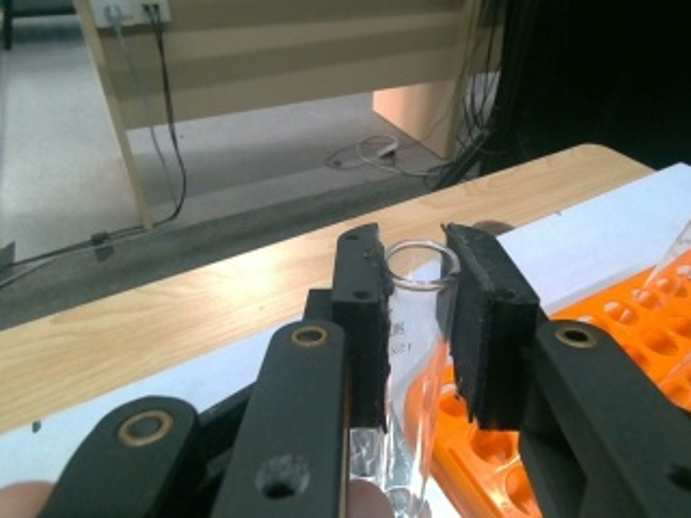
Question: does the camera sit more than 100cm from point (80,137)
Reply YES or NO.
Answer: YES.

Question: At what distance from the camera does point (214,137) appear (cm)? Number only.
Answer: 204.7

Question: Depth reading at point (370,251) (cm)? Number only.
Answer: 9.7

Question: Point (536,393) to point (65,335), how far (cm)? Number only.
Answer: 32.3

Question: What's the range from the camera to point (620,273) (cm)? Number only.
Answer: 34.3

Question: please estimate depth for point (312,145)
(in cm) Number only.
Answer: 198.6

